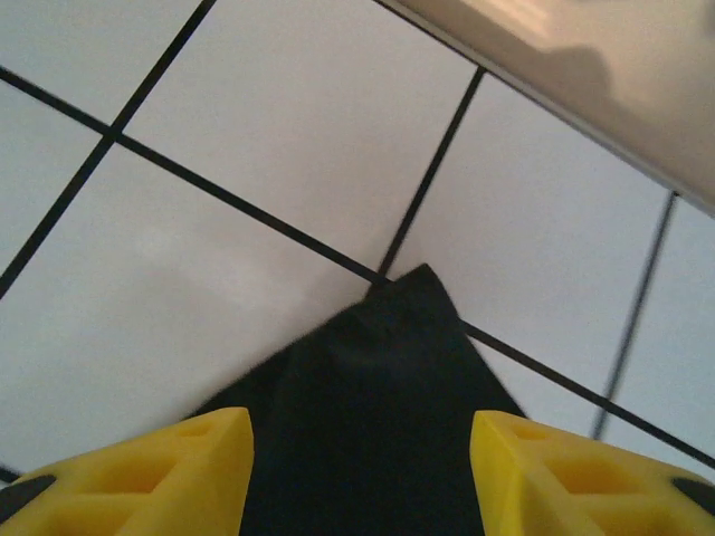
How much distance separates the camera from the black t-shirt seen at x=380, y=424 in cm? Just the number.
14.4
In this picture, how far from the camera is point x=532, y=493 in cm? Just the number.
6.3
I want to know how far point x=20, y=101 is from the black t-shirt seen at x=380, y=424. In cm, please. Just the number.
15.4
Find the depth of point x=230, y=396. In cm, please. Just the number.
13.7
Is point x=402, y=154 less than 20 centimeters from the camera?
yes
